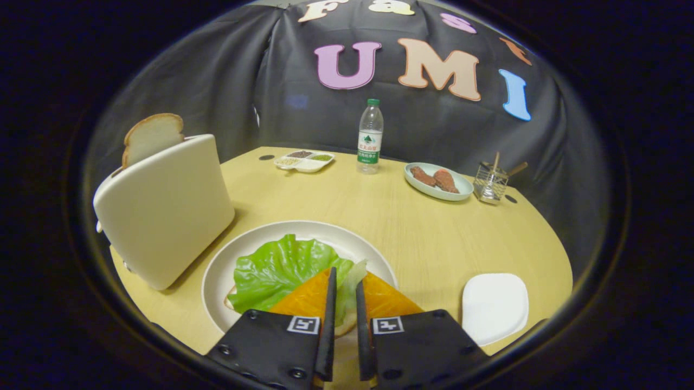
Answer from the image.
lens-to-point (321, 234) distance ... 24.1 centimeters
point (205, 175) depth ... 17.5 centimeters
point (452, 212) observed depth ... 36.3 centimeters
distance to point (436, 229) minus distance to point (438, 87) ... -24.2 centimeters
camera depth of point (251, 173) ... 46.8 centimeters
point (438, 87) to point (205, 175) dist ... 86.6 centimeters
